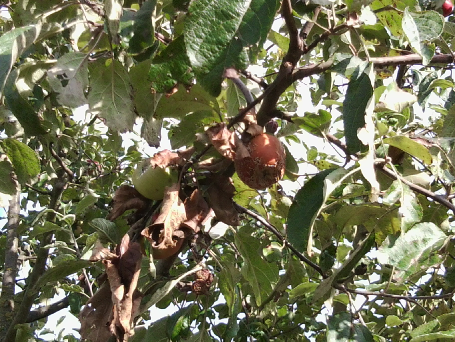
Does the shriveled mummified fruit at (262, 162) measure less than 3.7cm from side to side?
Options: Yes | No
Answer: No
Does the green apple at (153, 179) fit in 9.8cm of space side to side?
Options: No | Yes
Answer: Yes
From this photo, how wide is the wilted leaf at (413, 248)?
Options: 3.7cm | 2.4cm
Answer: 3.7cm
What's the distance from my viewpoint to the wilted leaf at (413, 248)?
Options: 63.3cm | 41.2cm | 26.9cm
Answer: 63.3cm
